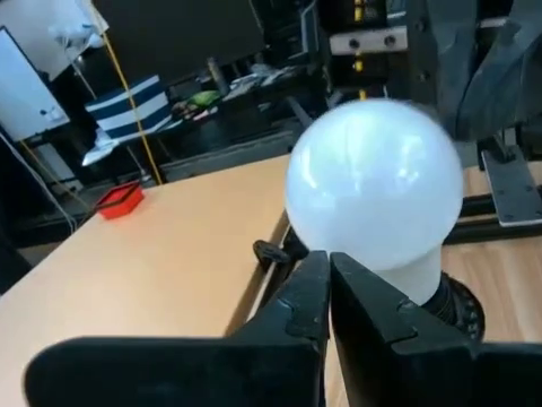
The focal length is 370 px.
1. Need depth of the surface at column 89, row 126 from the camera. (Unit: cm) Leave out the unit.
357.4
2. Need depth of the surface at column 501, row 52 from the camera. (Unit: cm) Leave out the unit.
11.9
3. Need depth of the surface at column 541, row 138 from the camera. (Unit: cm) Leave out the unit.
35.7
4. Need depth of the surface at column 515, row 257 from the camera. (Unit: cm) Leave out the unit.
39.5
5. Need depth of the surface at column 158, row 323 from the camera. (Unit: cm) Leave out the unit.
56.0
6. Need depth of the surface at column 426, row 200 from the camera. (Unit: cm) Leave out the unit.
11.3
